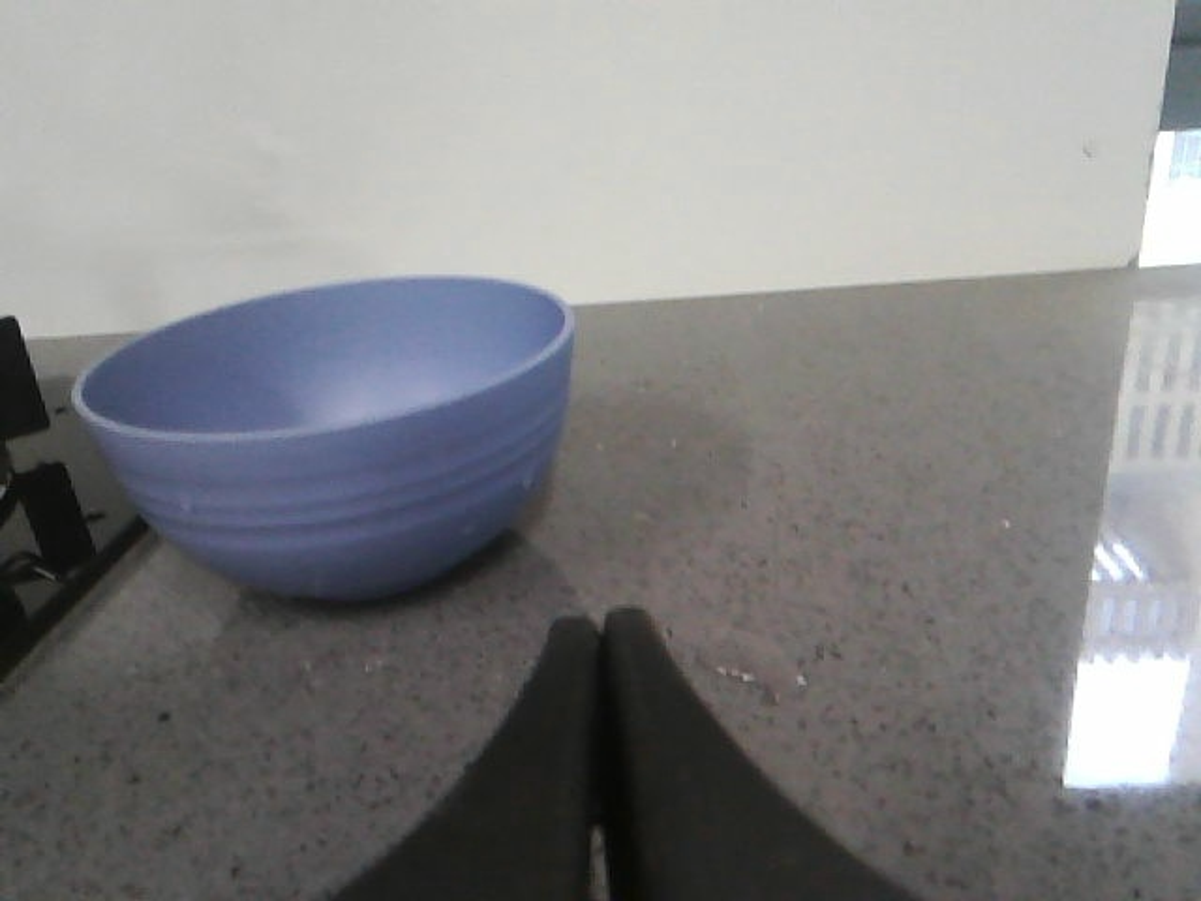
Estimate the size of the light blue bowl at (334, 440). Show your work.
Real span ≈ 12.2 cm
Edge pixels: (114, 471), (563, 415)
Span in the image = √((563 − 114)² + (471 − 415)²) = 452 px
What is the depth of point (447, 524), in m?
0.253
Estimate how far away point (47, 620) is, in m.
0.290
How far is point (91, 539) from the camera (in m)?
0.329
